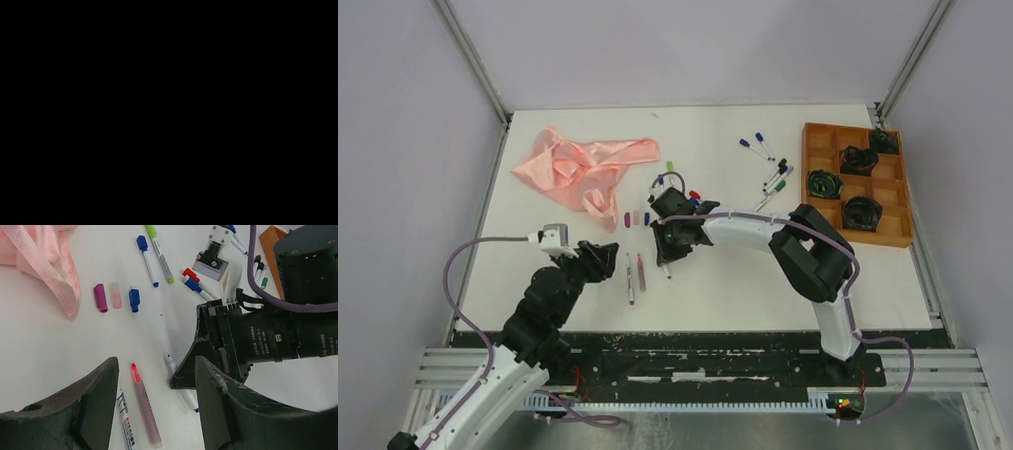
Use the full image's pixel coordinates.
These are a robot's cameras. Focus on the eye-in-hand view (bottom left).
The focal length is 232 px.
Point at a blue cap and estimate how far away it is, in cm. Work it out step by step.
Location: (133, 300)
Opposite edges: (134, 288), (134, 312)
Size in pixels = 312 - 288 = 24 px
True size ≈ 3.6 cm
Depth = focal length × true size / size in pixels = 232 × 3.6 / 24 = 34.8 cm
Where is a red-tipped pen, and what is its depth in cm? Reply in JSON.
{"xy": [144, 406], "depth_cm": 28.0}
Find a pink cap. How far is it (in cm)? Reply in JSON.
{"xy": [116, 296], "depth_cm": 33.1}
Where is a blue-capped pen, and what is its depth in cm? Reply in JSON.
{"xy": [147, 261], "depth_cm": 39.7}
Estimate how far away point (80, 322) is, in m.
0.295
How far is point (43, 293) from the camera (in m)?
0.289
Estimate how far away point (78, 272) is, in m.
0.328
